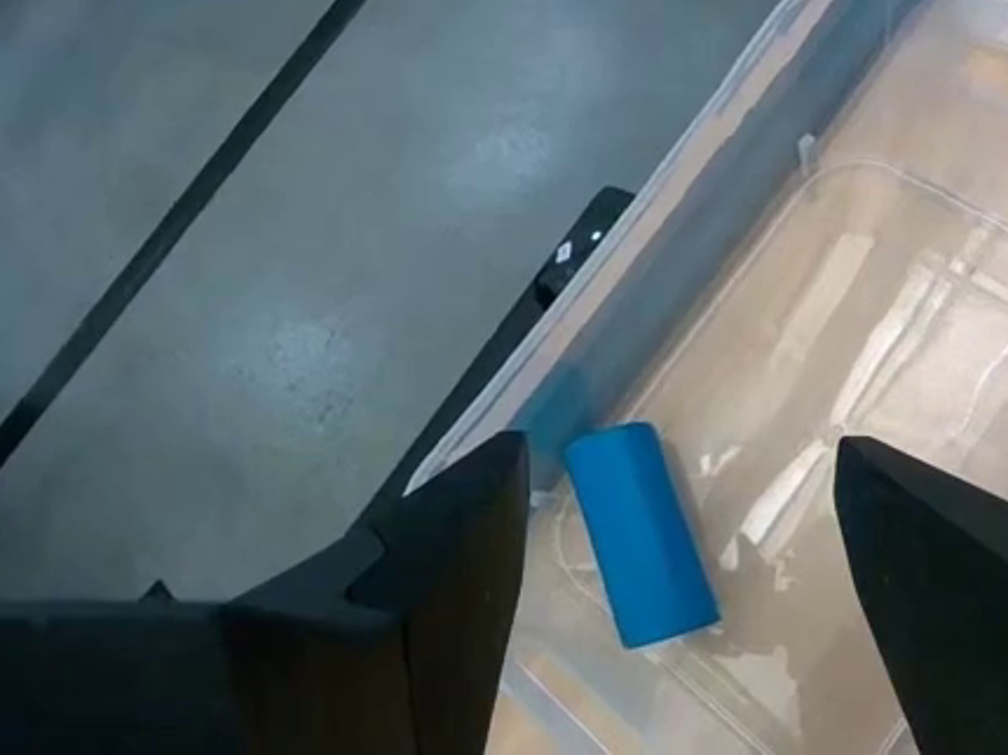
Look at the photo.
Determine whether the blue cylinder block seen at (641,531) is narrower than 5.7 centimeters. Yes or no?
Yes
What would the blue cylinder block seen at (641,531) measure tip to tip?
6.2 centimeters
